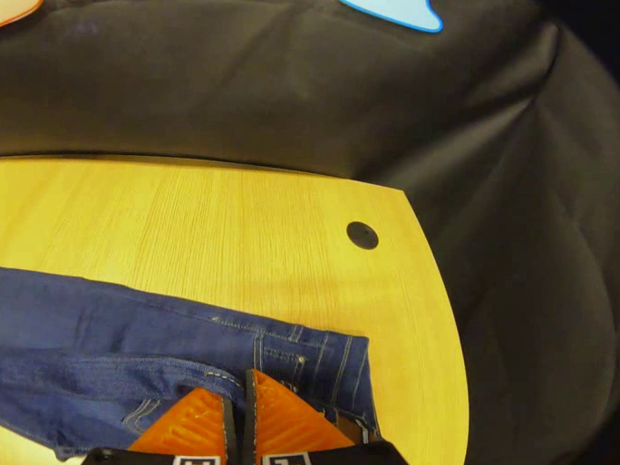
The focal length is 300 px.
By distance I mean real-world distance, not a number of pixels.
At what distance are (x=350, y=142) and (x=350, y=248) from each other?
19.7 cm

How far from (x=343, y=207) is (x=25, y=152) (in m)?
0.56

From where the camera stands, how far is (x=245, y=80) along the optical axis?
31.0 centimetres

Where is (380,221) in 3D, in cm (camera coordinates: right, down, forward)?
(12.4, -2.2, 49.8)

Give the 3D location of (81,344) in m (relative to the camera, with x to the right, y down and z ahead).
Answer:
(-0.211, 0.122, 0.191)

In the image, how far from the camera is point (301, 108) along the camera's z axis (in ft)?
1.23

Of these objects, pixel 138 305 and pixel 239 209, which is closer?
pixel 138 305

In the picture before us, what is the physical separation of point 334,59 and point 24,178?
0.51 metres

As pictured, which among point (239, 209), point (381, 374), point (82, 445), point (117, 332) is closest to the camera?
point (82, 445)

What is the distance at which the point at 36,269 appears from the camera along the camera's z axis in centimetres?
22.3

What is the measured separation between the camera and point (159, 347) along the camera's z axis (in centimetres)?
22.7

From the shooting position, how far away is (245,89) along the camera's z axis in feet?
1.06

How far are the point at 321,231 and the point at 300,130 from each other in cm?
17.5

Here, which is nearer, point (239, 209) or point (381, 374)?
point (381, 374)

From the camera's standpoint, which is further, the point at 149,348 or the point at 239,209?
the point at 239,209

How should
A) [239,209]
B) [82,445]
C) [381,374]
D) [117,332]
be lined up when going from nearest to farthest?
[82,445] < [117,332] < [381,374] < [239,209]

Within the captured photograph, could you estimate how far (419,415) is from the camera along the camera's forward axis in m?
0.27

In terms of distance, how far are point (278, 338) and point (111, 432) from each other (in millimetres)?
199

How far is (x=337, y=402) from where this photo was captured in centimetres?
24.2

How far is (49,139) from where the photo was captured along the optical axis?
283mm

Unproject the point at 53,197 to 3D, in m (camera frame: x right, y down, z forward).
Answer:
(-0.367, -0.070, 0.297)

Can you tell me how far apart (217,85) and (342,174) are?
30.0 cm

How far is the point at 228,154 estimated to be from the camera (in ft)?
1.42
